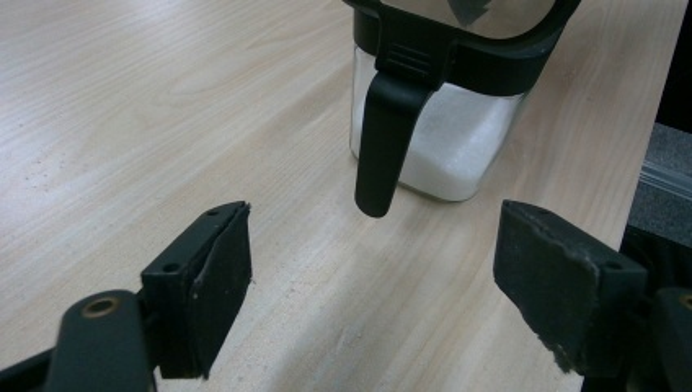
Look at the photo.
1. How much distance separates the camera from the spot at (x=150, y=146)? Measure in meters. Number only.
0.200
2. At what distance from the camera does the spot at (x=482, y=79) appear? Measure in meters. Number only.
0.116
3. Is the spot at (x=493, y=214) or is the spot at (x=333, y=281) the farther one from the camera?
spot at (x=493, y=214)
